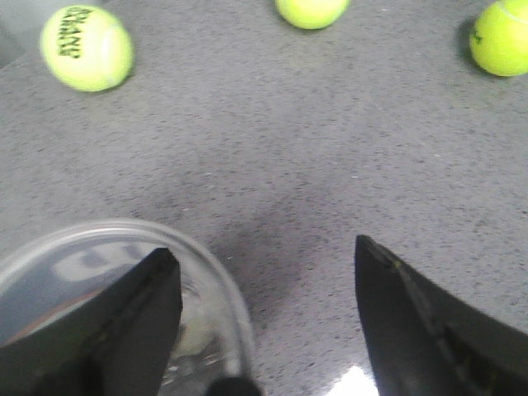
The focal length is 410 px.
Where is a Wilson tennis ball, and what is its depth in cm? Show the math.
Location: (305, 14)
Endpoints: (280, 14), (341, 14)
Apparent size = 341 - 280 = 61 px
True size ≈ 5.4 cm
Distance = focal length * true size / apparent size = 410 * 5.4 / 61 = 36.3 cm
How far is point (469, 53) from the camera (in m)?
0.38
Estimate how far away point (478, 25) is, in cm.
35.6
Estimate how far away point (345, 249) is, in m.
0.31
